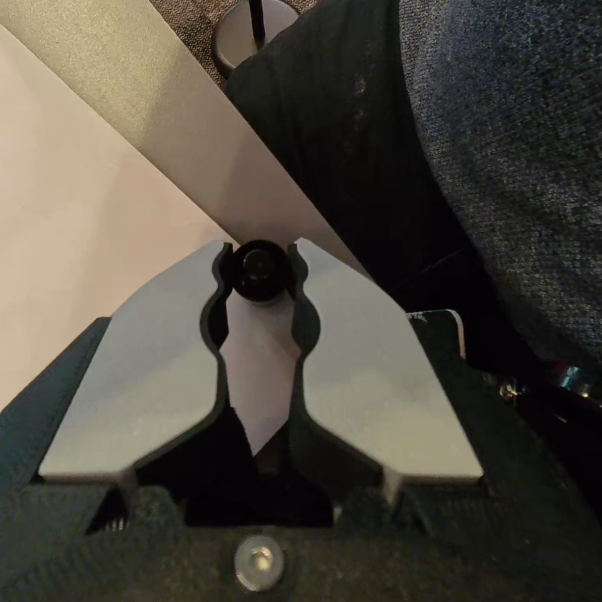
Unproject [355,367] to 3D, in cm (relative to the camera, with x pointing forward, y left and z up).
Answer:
(8.3, -1.0, -1.2)

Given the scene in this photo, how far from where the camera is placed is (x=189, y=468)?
69 mm

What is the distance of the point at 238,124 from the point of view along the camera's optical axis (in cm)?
15.1

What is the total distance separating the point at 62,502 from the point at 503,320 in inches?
7.47

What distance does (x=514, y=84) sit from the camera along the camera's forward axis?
0.140 metres

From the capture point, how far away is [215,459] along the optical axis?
0.241ft

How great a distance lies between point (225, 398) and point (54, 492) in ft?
0.097

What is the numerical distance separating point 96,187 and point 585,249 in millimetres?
170

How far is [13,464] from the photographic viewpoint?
0.061 m

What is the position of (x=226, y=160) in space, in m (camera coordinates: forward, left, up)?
(0.150, 0.029, 0.054)

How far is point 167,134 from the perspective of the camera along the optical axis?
15.0 centimetres

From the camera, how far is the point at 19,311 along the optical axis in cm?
14.1

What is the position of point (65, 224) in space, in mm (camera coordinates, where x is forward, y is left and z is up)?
(145, 90, 30)

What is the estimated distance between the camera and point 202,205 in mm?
148

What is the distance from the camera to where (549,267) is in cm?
15.5
